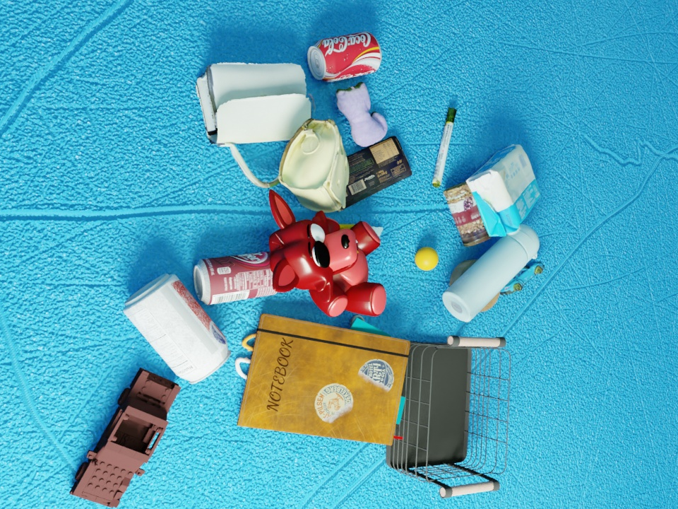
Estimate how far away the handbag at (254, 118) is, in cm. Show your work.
Edge pixels: (259, 63), (260, 187)
Physical span ≈ 17.8 cm
Span in pixels = √((260 - 259)² + (187 - 63)²) = 124 px
Focal length ≈ 650 px
Distance = focal length × physical span / span in pixels = 650 × 17.8 / 124 = 93.3 cm
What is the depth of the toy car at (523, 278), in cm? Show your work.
Edge pixels: (505, 294), (541, 262)
Physical span ≈ 8.9 cm
Span in pixels = √((541 - 505)² + (294 - 262)²) = 48 px
Distance = focal length × physical span / span in pixels = 650 × 8.9 / 48 = 120.5 cm
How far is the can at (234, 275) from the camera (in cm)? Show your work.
Edge pixels: (193, 283), (272, 272)
Physical span ≈ 11.1 cm
Span in pixels = √((272 - 193)² + (283 - 272)²) = 80 px
Distance = focal length × physical span / span in pixels = 650 × 11.1 / 80 = 90.2 cm
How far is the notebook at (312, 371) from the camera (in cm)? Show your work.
Edge pixels: (248, 369), (401, 396)
Physical span ≈ 23.3 cm
Span in pixels = √((401 - 248)² + (396 - 369)²) = 155 px
Distance = focal length × physical span / span in pixels = 650 × 23.3 / 155 = 97.7 cm
